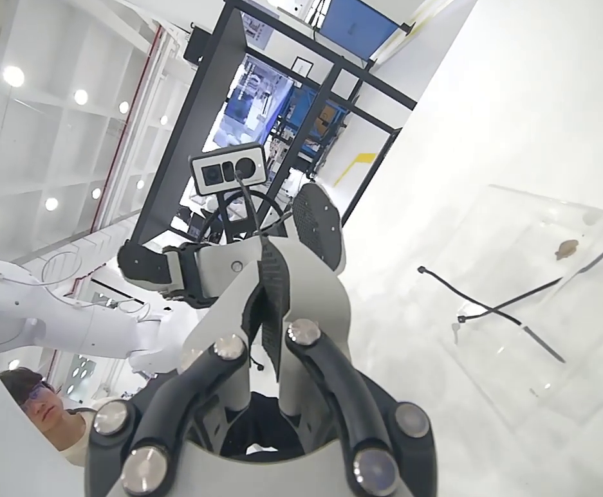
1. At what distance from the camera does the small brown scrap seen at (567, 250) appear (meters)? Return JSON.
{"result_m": 0.20}
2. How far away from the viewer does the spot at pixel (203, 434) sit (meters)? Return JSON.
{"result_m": 0.07}
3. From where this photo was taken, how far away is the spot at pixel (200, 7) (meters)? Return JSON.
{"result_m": 2.31}
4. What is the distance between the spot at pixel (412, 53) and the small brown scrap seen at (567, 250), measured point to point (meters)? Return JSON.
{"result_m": 2.46}
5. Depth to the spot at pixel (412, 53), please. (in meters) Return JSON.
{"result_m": 2.15}
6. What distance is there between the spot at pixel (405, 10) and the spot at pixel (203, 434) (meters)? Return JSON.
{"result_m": 2.57}
